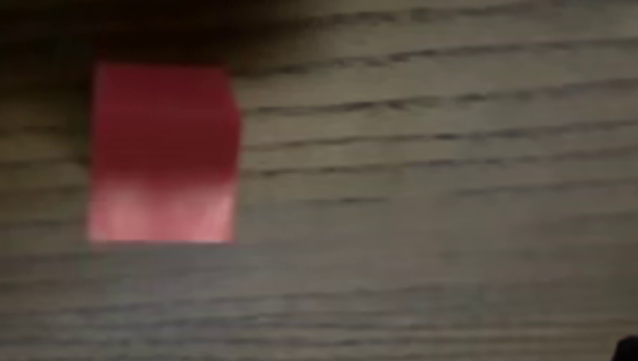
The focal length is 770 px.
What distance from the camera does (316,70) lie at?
0.159m

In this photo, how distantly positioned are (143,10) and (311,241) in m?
0.064

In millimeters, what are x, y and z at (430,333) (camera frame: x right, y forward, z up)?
(26, 195, -37)

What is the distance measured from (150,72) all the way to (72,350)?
69mm

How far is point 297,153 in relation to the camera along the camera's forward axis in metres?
0.166

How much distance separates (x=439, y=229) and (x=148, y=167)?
0.080 metres

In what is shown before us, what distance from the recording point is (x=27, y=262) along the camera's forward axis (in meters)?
0.160

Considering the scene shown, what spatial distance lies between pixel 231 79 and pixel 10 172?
4.9cm

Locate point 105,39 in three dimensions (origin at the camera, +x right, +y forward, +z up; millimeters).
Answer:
(-42, 145, 27)

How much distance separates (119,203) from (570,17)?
0.104 meters

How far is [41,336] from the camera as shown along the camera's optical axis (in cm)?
16.9

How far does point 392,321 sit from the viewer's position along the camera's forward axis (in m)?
0.191

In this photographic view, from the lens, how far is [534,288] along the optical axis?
0.197 meters

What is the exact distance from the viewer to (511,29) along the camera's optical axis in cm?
16.6

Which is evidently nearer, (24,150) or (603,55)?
(24,150)

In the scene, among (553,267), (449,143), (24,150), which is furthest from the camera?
(553,267)

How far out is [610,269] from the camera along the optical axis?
201mm

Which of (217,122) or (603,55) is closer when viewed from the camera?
(217,122)

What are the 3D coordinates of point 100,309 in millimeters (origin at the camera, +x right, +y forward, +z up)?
(-48, 169, -28)

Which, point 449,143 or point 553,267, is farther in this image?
point 553,267

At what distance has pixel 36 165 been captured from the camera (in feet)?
0.498

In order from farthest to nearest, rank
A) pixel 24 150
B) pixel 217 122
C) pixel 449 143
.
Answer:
pixel 449 143 > pixel 24 150 > pixel 217 122
